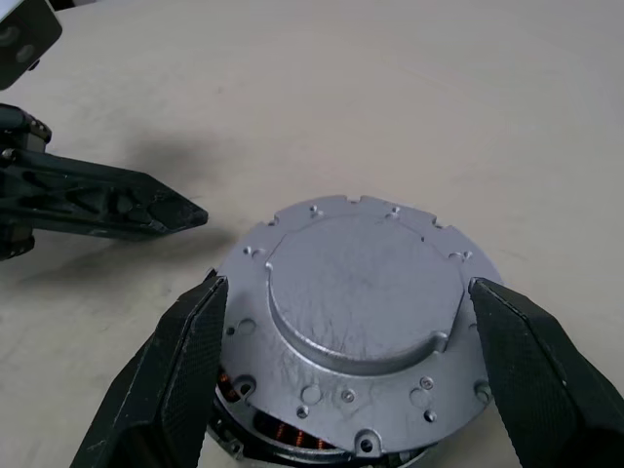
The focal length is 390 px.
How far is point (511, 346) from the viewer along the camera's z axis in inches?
3.14

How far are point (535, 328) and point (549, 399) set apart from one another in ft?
0.044

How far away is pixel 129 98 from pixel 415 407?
0.994ft

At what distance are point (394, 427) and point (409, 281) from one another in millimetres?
36

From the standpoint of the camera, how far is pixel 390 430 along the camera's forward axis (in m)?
0.088

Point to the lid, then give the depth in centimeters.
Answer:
(355, 292), 9.9 centimeters

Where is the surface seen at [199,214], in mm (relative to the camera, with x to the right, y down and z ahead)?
(-44, -8, 158)

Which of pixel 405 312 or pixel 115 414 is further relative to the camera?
pixel 405 312

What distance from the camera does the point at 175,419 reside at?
6.5cm

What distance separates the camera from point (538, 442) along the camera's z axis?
0.071 meters

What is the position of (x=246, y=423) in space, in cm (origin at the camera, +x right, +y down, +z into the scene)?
(-1.5, 4.6, 9.3)

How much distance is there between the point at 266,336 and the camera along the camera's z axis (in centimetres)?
10.3

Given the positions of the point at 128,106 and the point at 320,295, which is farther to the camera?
the point at 128,106

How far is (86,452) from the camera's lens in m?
0.058

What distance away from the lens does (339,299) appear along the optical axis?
3.89 inches

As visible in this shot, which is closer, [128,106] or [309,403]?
[309,403]

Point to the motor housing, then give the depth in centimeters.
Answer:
(283, 429), 9.2 centimeters

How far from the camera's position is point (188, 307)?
8.1 centimetres
